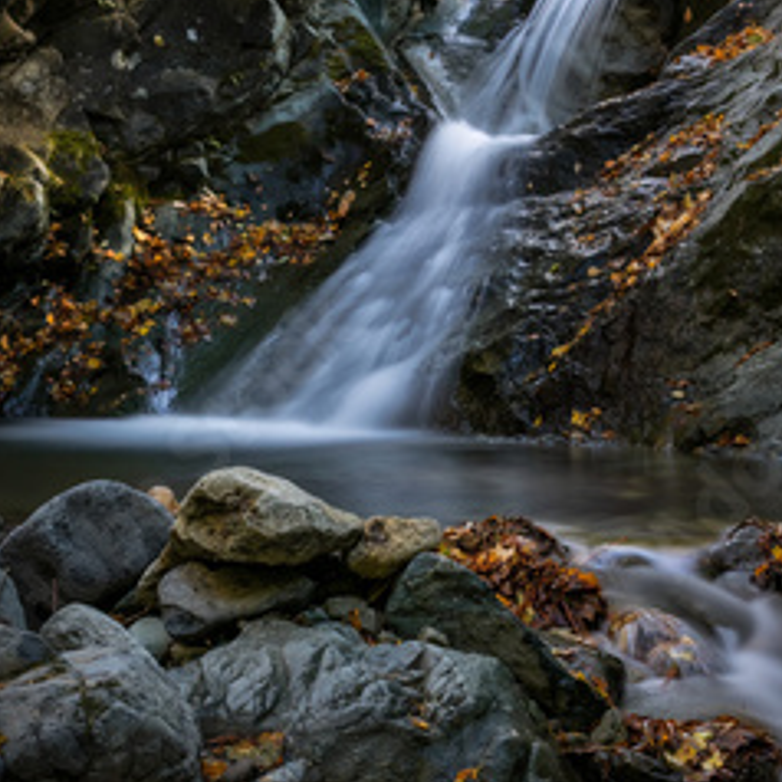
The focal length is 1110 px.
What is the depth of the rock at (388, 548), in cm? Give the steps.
Edge pixels: (349, 572), (433, 519)
Physical size ≈ 38.8 cm
Size in the image = √((433 - 349)² + (572 - 519)²) = 99 px
Depth = focal length × physical size / size in the image = 1110 × 38.8 / 99 = 435.0 cm
